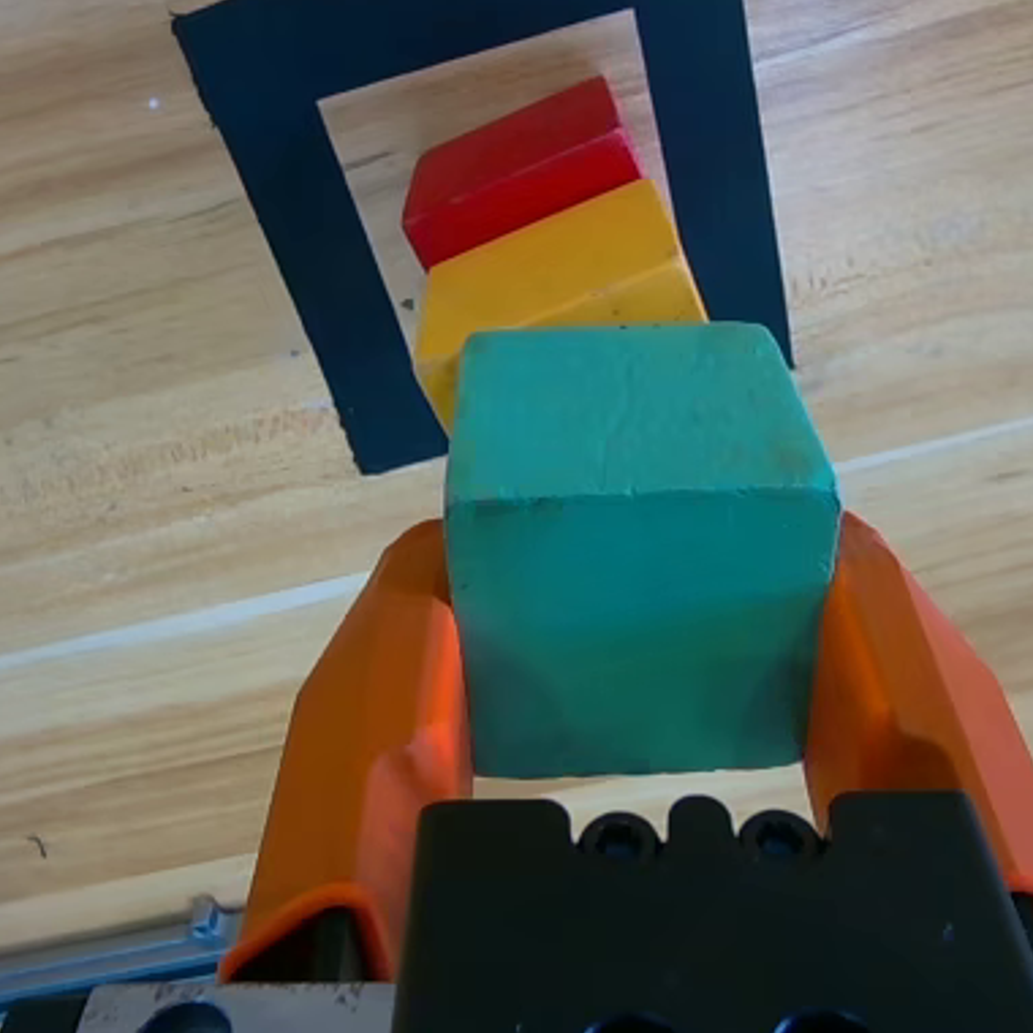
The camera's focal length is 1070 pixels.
Q1. How broad is the teal-green cube near (645, 509)? Reply in plain English.
A1. 3.9 centimetres wide.

Q2. Which is further into the scene, the teal-green cube near (645, 509) or the yellow cube near (602, 265)? Reply in plain English.
A2. The yellow cube is the farther one.

Q3. How far is the red cube near (553, 156) from where the picture was taken? Reply in plain English.
A3. The red cube near (553, 156) sits about 17.1 centimetres away.

